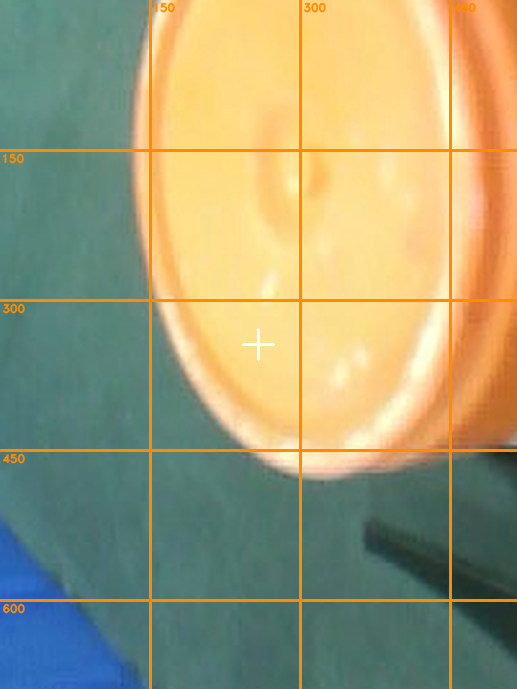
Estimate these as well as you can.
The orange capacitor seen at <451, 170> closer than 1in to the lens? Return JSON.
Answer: {"result": false}
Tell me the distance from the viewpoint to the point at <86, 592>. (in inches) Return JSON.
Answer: {"result_in": 30.1}
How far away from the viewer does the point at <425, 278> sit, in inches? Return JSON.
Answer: {"result_in": 3.2}
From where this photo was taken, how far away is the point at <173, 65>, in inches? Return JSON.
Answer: {"result_in": 4.1}
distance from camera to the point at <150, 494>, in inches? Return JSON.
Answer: {"result_in": 27.3}
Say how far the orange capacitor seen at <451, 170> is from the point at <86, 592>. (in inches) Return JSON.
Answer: {"result_in": 28.1}
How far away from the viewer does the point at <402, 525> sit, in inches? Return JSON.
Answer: {"result_in": 4.4}
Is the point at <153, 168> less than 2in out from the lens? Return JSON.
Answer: {"result": false}
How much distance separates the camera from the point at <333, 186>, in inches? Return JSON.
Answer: {"result_in": 3.5}
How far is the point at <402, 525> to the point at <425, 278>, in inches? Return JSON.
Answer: {"result_in": 1.4}
